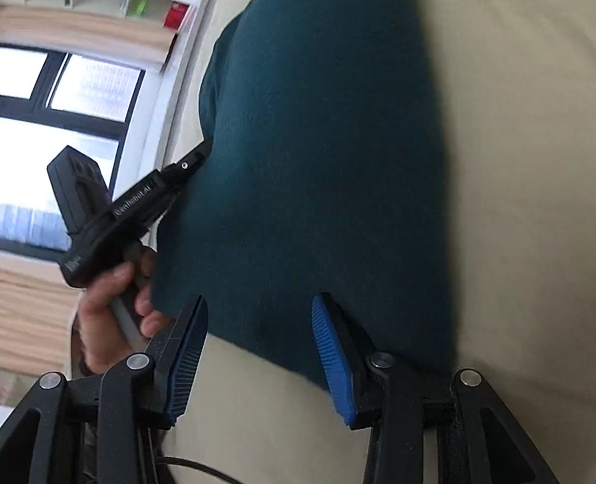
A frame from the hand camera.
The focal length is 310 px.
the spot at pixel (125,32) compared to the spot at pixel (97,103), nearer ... The spot at pixel (125,32).
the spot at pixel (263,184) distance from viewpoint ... 14.8 cm.
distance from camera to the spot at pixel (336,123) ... 11.2 cm.
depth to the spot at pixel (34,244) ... 184.3 cm.
